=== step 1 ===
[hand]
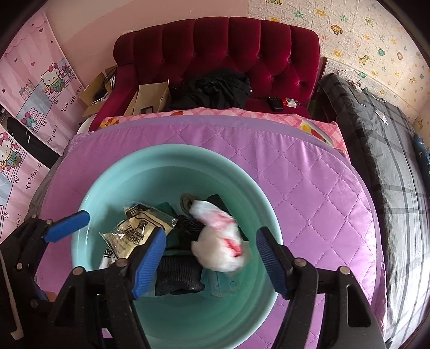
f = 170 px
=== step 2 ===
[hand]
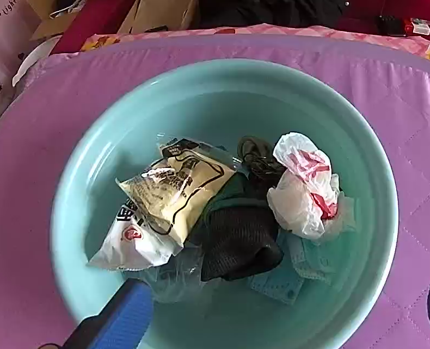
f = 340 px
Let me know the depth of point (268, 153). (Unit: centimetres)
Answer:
Maybe 31.7 centimeters.
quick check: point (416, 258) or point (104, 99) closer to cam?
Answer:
Point (416, 258), I think.
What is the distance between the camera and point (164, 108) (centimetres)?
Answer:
31.5 centimeters from the camera.
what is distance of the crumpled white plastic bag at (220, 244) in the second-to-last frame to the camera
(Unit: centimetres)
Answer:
14.5 centimeters.
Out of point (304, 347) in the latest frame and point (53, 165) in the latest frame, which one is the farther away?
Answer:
Point (53, 165) in the latest frame is the farther one.
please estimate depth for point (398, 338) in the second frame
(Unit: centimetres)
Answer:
About 23.2 centimeters.
